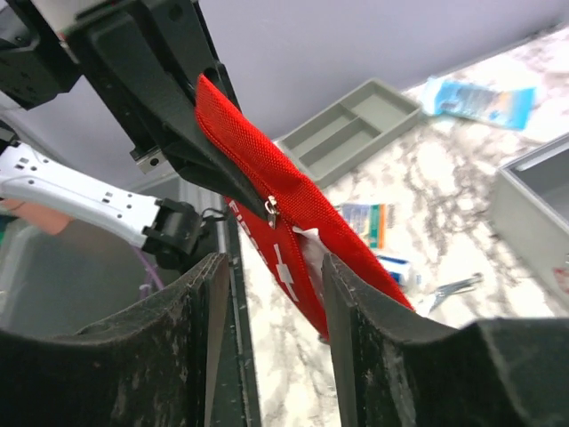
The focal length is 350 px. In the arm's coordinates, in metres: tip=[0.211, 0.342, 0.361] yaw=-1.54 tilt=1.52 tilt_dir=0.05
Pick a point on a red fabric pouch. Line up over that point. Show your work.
Red fabric pouch: at (297, 204)
Where the gripper would land: (370, 401)
Error right in the image: about 0.012 m, ignoring height (the point only appears left of the landing spot because of the viewpoint)
Error up in the image: about 0.028 m
Image right, in the arm's axes = (cos(yaw), sin(yaw)) = (cos(-1.54), sin(-1.54)) = (0.031, -1.000)
Image up, in the arm's axes = (-sin(yaw), cos(yaw)) = (1.000, 0.031)
Move = error right * image right + error up * image up = 0.012 * (0.031, -1.000) + 0.028 * (1.000, 0.031) = (0.028, -0.011) m
Goal = tip + move = (0.211, 0.342) + (0.028, -0.011) = (0.239, 0.331) m
Length of the move = sqrt(0.028^2 + (-0.011)^2) = 0.030 m
Lined up before moving (within 0.02 m)? 0.030 >= 0.02, so no
